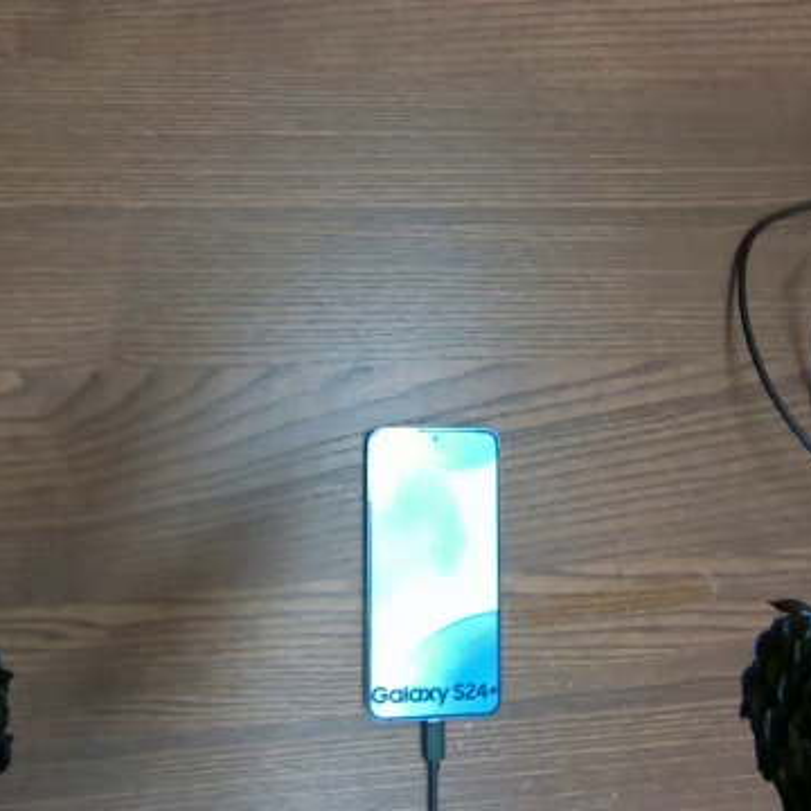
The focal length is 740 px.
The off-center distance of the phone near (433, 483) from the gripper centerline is 43 mm to the right.
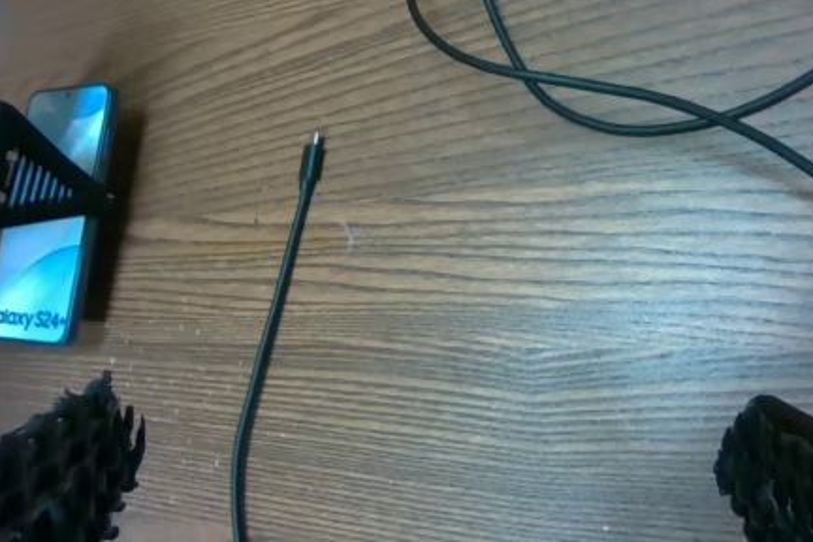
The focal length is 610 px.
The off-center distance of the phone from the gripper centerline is 236 mm to the left.
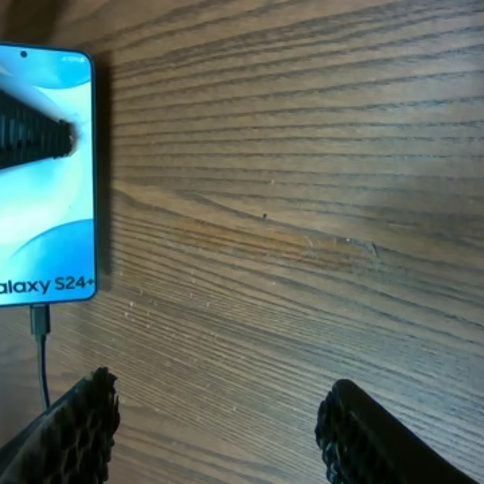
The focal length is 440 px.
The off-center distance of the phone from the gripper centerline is 121 mm to the left.
